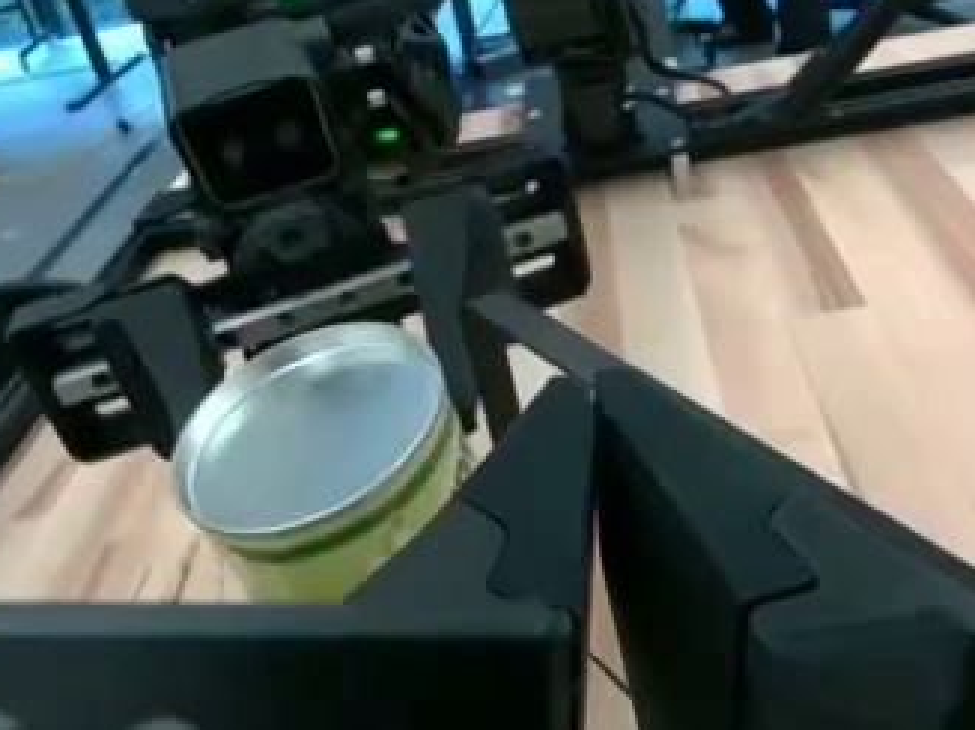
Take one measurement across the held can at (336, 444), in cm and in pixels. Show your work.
Actual size ≈ 6.5 cm
Edges: (212, 544), (437, 363)
Size in pixels = √((437 − 212)² + (544 − 363)²) = 289 px
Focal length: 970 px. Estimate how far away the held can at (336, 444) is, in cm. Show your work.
Distance from the camera = focal length × actual size / size in pixels = 970 × 6.5 / 289 = 21.8 cm
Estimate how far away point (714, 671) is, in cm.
6.5
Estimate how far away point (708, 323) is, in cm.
53.7
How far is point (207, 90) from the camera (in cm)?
29.2
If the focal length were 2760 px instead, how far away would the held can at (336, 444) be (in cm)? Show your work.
Distance from the camera = focal length × actual size / size in pixels = 2760 × 6.5 / 289 = 62.1 cm
